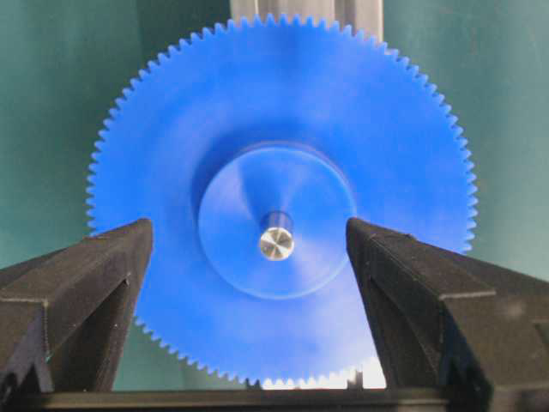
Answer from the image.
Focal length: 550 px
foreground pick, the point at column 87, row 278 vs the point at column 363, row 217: point at column 87, row 278
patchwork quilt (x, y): Not in this picture
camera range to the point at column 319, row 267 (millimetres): 214
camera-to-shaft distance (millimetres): 194
